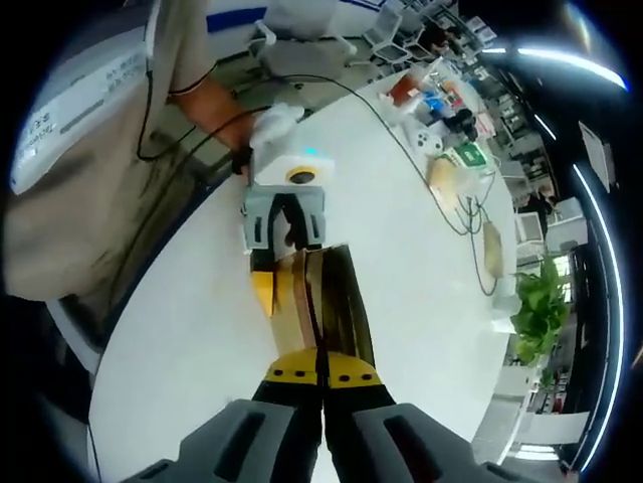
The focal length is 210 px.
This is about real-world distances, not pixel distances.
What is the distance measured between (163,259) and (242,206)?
0.422 feet

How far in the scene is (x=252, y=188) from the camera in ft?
0.63

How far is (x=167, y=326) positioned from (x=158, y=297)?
37mm

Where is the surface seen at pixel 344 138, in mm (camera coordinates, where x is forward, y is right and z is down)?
(381, 25, -217)

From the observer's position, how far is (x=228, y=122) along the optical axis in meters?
0.23

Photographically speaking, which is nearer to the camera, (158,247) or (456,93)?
(158,247)

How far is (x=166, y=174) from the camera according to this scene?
277mm

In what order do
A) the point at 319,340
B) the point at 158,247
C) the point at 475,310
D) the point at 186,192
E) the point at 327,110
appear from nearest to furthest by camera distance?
the point at 319,340, the point at 158,247, the point at 186,192, the point at 327,110, the point at 475,310

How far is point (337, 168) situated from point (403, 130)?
0.979ft

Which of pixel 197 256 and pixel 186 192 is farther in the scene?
pixel 186 192

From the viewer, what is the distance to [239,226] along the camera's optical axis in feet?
0.85

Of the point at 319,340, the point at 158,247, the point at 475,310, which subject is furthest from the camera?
the point at 475,310

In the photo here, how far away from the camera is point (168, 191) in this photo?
277 mm

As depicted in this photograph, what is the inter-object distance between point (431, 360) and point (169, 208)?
0.60m

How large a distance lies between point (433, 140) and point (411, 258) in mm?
347

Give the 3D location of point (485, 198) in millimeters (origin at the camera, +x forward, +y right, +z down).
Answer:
(731, 669, -215)

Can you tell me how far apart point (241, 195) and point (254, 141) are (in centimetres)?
11.9

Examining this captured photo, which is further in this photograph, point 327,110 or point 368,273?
point 327,110

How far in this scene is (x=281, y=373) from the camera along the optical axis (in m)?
0.08

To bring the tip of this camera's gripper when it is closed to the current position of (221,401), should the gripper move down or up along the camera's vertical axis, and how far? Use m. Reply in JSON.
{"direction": "down", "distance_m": 0.142}

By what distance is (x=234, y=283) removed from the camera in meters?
0.24

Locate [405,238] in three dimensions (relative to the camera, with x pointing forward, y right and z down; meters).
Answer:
(0.404, 0.146, -0.018)

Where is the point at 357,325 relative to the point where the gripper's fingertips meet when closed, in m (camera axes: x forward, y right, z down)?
(-0.010, 0.004, -0.011)

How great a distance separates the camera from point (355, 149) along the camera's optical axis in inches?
15.29

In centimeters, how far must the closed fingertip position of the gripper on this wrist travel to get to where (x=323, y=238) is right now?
12.6

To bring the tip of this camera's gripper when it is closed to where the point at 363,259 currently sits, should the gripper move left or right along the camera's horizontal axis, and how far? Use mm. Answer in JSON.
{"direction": "right", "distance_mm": 40}

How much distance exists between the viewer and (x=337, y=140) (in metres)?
0.37
